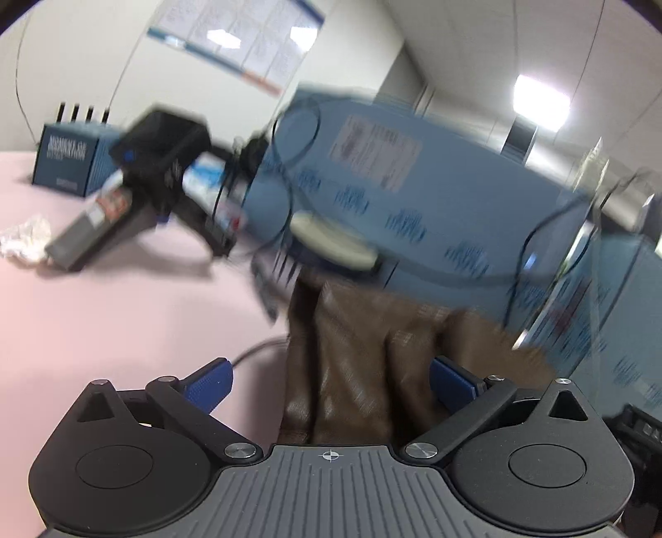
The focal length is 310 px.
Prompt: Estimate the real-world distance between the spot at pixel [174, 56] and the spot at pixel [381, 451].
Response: 191.9cm

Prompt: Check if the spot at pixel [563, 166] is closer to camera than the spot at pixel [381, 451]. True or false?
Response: false

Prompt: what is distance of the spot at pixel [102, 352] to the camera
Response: 15.9cm

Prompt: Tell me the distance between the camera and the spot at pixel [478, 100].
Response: 303.8cm

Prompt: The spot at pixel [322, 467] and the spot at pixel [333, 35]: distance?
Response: 271.5cm

